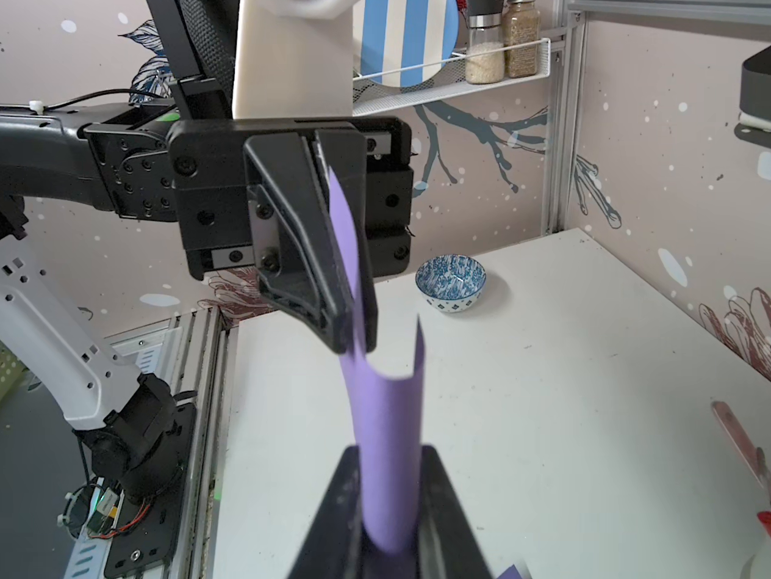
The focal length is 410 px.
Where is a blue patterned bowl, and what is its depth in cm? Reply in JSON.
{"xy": [451, 276], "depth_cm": 74.9}
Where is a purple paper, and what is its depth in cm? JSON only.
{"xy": [394, 495], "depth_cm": 6.8}
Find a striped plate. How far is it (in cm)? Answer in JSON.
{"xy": [406, 9], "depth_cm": 63.6}
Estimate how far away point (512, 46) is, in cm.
63.0
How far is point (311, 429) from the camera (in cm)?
56.2
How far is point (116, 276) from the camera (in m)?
0.741
